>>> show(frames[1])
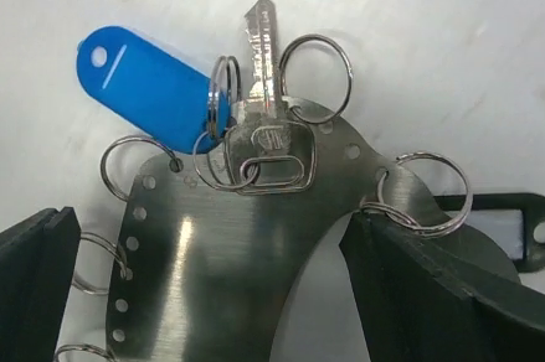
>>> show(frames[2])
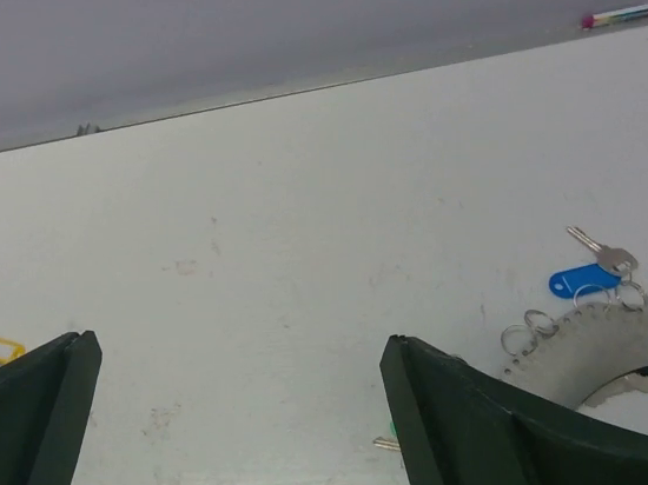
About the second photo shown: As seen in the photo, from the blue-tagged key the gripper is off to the left.
